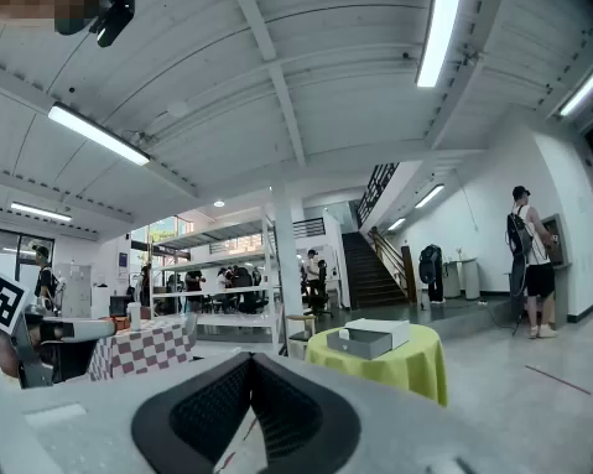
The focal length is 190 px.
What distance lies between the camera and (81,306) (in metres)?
2.50

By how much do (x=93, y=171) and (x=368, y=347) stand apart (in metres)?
3.63

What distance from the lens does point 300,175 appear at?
286.6 cm

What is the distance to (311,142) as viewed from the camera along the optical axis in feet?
8.48

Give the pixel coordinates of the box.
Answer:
[374, 339]

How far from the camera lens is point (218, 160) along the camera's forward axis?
8.282 ft

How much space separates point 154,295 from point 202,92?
108.85 inches

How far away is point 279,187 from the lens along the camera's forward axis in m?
2.89

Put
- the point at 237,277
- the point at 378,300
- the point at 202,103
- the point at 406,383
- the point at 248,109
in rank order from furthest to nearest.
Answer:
the point at 378,300 > the point at 237,277 > the point at 248,109 > the point at 202,103 > the point at 406,383

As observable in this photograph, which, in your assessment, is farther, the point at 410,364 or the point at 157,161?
the point at 157,161

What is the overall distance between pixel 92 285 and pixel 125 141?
441.4cm

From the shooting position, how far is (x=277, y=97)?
1.77 m

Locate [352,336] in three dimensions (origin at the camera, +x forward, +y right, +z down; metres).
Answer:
(0.778, 0.265, 0.432)

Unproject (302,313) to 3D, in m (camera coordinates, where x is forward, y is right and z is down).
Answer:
(2.445, 0.110, 1.037)

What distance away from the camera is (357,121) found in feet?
7.51

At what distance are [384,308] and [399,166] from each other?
9.224 feet

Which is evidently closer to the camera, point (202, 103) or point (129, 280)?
point (202, 103)

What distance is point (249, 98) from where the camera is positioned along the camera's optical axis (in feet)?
5.60
